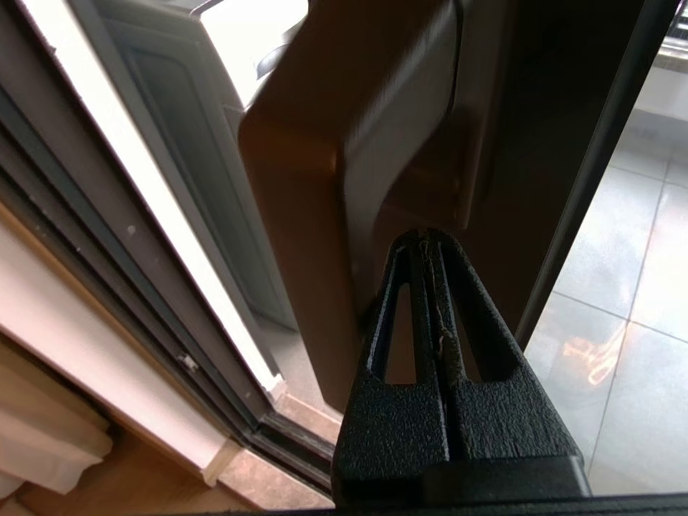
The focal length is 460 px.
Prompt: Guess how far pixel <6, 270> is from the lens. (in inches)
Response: It's 20.1 in away.

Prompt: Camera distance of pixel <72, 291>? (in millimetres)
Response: About 586 mm from the camera.

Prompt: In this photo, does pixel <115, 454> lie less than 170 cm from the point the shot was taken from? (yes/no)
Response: Yes

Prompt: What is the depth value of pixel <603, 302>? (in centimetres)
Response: Estimated at 118.2 cm.

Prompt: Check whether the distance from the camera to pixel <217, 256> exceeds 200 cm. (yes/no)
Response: No

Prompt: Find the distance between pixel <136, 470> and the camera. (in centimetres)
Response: Estimated at 106.9 cm.

